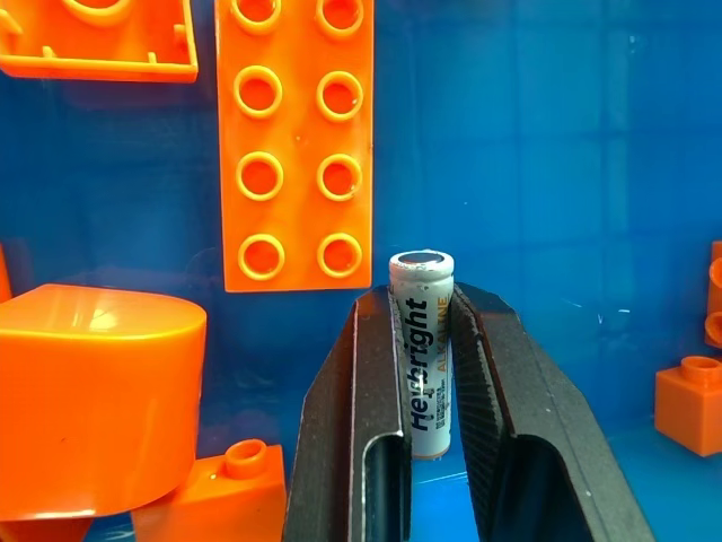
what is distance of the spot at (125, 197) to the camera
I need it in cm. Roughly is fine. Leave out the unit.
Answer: 10
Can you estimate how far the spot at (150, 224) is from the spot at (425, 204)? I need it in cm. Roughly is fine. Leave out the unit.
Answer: 7
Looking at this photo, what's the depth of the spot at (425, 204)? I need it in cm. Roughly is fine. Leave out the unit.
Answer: 12
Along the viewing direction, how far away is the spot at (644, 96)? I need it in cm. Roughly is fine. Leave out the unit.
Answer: 13
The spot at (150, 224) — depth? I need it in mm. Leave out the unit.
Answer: 100
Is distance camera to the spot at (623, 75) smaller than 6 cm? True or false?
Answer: False.
